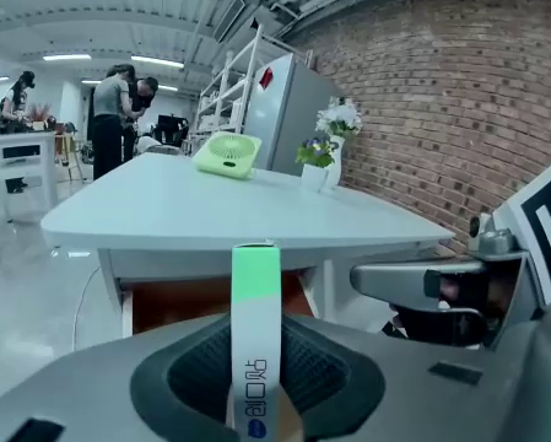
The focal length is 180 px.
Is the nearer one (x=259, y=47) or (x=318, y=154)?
(x=318, y=154)

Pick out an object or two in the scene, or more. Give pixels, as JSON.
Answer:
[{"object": "packet", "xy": [255, 322]}]

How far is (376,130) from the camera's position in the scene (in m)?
1.166

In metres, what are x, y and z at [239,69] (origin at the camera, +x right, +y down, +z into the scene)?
(-0.390, -1.872, 1.868)

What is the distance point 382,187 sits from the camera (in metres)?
1.162

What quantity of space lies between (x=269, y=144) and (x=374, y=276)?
1212 mm

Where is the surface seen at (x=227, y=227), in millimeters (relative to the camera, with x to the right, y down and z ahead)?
(-47, 7, 177)

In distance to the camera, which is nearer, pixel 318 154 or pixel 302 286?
pixel 302 286

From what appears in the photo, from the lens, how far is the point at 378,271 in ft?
0.442

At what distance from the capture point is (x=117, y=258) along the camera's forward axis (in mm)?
146

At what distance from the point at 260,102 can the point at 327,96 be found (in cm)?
50.8

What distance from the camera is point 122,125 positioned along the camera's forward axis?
1.230 meters

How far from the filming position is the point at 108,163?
1.267 metres

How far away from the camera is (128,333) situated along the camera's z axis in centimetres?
16.4

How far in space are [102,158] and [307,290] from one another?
1992mm

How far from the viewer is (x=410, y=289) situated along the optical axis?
0.112m

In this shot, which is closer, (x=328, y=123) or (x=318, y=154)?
(x=318, y=154)

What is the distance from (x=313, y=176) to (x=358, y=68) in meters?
1.415
